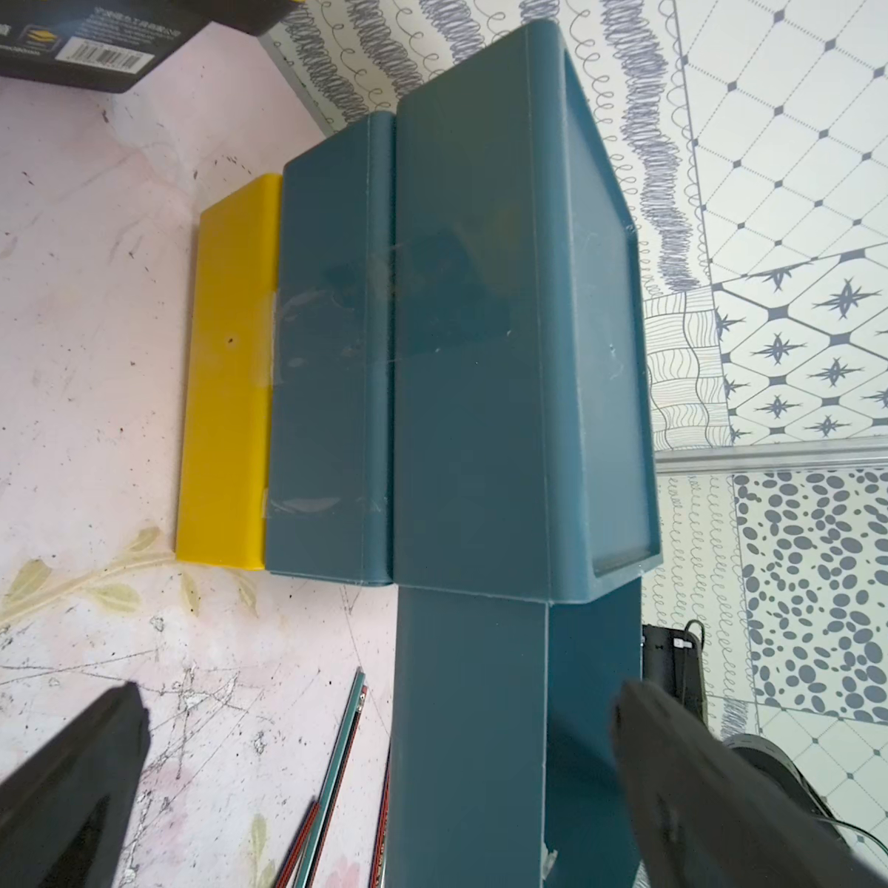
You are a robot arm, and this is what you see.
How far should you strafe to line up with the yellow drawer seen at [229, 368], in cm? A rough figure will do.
Something like 8 cm left.
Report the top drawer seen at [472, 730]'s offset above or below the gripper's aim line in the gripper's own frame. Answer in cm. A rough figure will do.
Shift 8 cm down.
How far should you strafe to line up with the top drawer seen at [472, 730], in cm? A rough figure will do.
Something like 3 cm right.
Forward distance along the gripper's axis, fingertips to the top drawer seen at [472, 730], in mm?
It's 48 mm.
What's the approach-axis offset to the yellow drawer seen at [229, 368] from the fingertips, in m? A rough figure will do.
That'd be 0.19 m.
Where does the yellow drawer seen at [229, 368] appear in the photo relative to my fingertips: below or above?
In the photo, the yellow drawer seen at [229, 368] is above the fingertips.
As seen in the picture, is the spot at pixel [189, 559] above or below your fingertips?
In the picture, the spot at pixel [189, 559] is above the fingertips.
